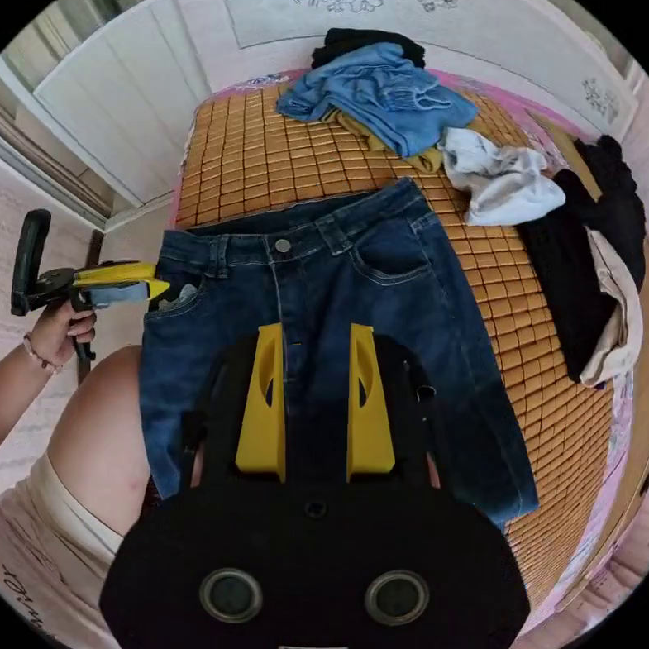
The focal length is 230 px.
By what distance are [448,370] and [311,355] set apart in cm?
17.1

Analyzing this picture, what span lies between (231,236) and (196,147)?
0.283 meters

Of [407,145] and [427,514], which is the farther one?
[407,145]

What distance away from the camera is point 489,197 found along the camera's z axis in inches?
10.39

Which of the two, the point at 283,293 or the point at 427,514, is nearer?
the point at 427,514

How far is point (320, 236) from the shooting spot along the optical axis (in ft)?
0.925

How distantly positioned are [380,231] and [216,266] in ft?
0.722

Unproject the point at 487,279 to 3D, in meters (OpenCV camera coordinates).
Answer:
(0.242, -0.066, 0.292)

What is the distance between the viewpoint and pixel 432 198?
315 mm

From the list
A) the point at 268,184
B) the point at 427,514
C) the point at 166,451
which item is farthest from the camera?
the point at 268,184

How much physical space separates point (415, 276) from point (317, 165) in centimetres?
24.4

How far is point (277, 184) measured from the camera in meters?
0.324

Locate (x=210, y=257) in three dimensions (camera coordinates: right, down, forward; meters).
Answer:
(-0.156, -0.092, 0.287)

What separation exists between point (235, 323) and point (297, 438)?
157 millimetres

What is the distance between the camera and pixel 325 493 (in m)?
0.047

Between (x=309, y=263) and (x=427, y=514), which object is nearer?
(x=427, y=514)

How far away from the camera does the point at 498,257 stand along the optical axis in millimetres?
297

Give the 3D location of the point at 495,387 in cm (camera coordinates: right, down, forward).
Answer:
(22.8, 8.2, 25.3)

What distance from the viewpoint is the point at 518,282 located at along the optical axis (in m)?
0.290

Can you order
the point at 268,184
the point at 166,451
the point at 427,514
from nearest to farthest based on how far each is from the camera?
the point at 427,514 < the point at 166,451 < the point at 268,184

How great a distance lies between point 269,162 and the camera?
33.3 cm

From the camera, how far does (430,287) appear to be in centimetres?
27.2

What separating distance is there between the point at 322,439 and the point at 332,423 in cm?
2.4
